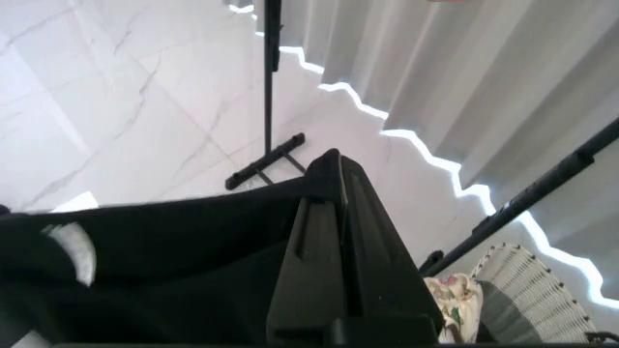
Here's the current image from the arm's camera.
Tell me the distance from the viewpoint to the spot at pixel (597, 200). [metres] 1.019 m
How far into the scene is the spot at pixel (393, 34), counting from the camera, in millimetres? 1229 mm
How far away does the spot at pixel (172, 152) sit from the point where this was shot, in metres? 1.280 m
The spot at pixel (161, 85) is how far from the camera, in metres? 1.482 m
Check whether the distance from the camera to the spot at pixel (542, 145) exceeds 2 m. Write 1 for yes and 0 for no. 0
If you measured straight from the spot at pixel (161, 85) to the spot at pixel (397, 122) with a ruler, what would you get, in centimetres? 112.6 cm
